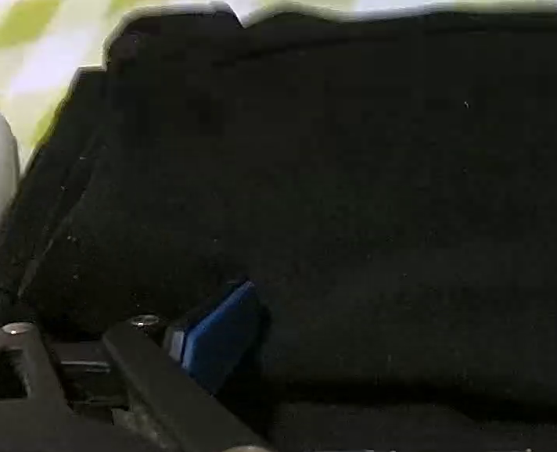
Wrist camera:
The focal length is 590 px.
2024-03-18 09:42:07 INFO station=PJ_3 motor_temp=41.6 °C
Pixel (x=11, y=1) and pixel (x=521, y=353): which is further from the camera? Pixel (x=11, y=1)
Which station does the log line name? PJ_3
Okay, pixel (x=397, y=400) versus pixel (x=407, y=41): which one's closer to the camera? Pixel (x=397, y=400)
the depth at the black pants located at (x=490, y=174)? 15.6 centimetres
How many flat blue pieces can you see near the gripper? Just one
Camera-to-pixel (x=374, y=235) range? 15.6 centimetres
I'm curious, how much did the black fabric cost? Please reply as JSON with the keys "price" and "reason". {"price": null, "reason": "The photo doesn't show what the black fabric cost, so I can't tell."}
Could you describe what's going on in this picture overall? A large piece of black fabric, apparently folded, fills most of the view and lies on a light cloth with a yellow-green checked pattern. Dark mechanical gripper parts with visible screws reach in from the lower left, with a flat blue piece beside them.
